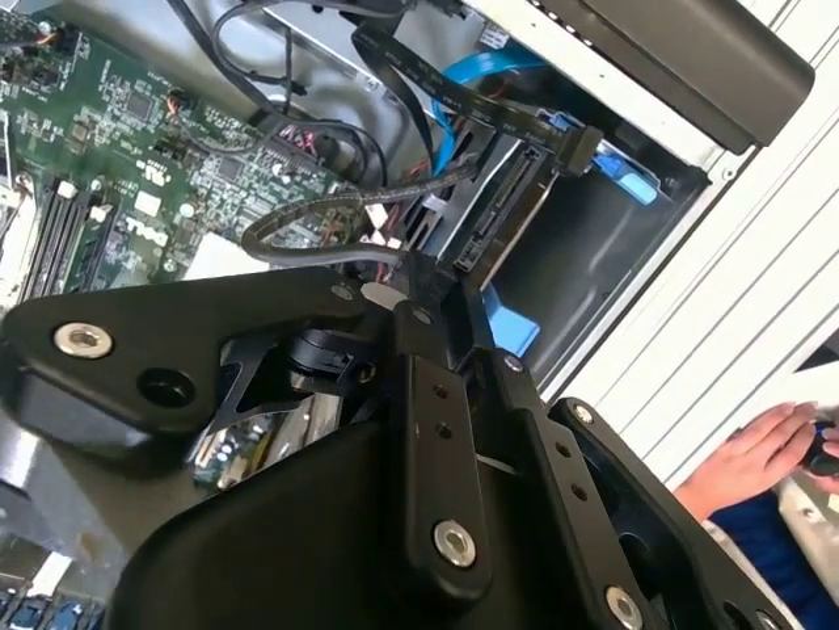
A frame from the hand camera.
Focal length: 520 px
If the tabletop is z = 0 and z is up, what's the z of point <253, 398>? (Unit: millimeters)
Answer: approximately 255 mm
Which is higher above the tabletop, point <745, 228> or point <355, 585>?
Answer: point <355, 585>
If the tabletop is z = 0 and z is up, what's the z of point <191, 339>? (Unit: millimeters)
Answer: approximately 273 mm
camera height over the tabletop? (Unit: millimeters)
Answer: approximately 344 mm
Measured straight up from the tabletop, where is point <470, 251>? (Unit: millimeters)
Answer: approximately 146 mm
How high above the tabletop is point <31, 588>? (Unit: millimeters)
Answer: approximately 125 mm
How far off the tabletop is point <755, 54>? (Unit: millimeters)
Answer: approximately 163 mm
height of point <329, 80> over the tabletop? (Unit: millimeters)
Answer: approximately 0 mm
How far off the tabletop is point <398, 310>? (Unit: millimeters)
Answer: approximately 236 mm
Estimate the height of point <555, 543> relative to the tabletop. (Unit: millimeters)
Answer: approximately 295 mm
